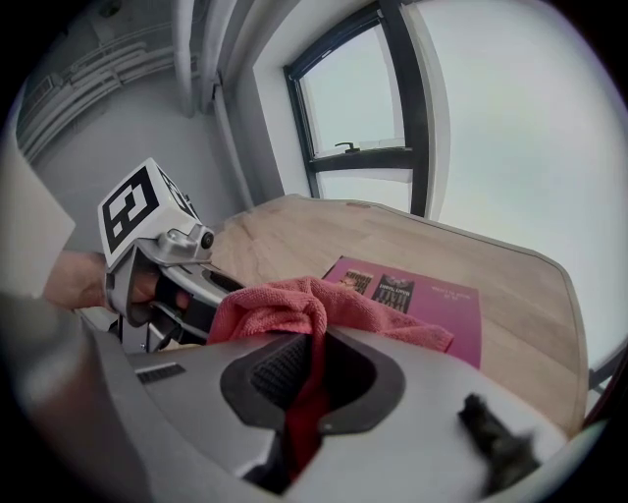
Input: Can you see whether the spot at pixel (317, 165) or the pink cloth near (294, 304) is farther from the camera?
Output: The spot at pixel (317, 165) is the farther one.
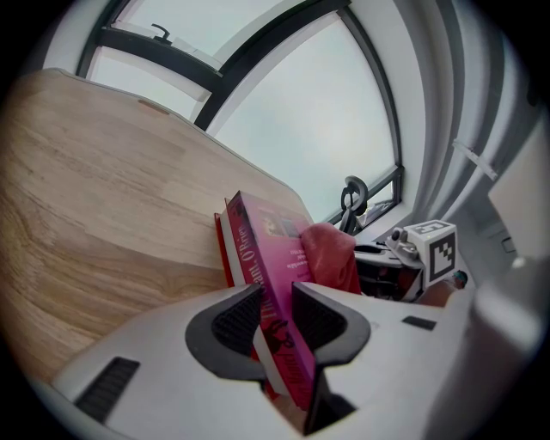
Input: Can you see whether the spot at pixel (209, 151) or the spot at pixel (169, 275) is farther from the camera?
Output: The spot at pixel (209, 151) is the farther one.
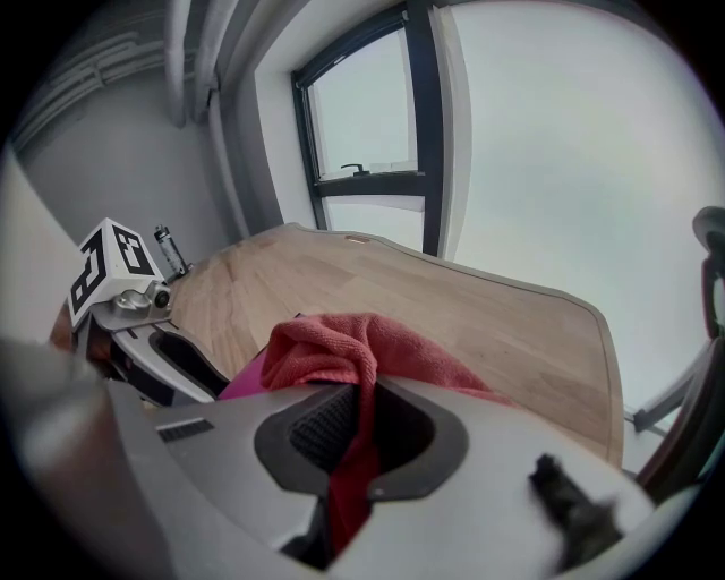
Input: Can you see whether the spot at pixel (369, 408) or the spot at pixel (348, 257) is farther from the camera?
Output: The spot at pixel (348, 257) is the farther one.
